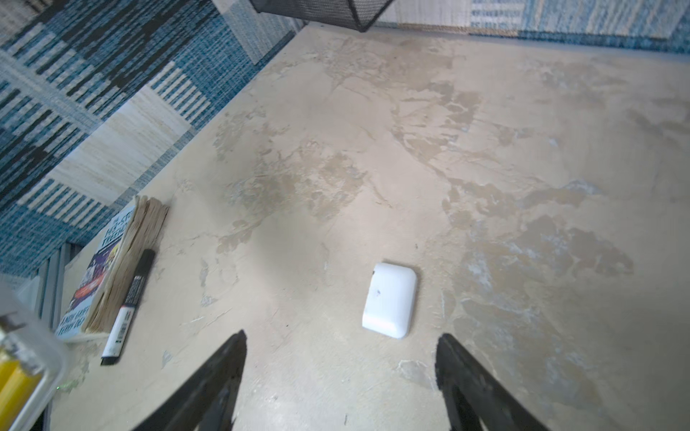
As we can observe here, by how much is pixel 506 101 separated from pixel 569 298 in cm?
19.1

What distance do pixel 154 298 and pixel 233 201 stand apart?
16.1 cm

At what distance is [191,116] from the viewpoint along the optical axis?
57.5cm

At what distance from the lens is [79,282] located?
43.4 cm

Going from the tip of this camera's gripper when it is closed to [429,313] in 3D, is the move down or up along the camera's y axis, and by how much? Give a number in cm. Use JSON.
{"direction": "down", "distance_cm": 2.5}

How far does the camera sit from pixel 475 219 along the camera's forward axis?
21.4cm

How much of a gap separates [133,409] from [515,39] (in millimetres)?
603

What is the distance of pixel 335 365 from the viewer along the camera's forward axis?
20.5cm

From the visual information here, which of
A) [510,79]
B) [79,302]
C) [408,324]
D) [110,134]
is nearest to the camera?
[408,324]

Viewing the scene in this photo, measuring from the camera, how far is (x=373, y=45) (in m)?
0.411

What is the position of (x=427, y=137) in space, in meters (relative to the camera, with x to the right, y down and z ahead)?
(0.098, -0.080, 0.276)

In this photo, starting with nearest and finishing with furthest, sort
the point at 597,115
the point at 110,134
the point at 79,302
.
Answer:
the point at 597,115, the point at 79,302, the point at 110,134

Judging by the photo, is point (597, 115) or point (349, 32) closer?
point (597, 115)

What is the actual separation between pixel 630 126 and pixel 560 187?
2.95 inches

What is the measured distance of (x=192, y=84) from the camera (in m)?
0.550

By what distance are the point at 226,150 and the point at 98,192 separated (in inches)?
13.58

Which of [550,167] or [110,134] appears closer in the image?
[550,167]

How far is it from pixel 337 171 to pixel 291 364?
20.1cm

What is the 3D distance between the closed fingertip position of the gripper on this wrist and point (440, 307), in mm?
130

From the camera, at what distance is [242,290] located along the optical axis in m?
0.281

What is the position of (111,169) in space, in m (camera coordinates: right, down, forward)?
(-0.502, -0.088, 0.532)

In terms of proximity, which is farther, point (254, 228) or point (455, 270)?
point (254, 228)

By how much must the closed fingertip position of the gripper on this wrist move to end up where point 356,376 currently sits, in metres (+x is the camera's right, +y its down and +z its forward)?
(0.014, 0.073, 0.101)

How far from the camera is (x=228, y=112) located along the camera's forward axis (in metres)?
0.513

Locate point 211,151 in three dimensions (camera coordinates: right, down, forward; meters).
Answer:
(-0.249, -0.110, 0.465)

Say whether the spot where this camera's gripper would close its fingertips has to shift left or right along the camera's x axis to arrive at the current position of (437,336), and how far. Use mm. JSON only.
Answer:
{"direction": "right", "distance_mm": 75}

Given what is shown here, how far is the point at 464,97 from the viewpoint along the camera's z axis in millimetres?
283
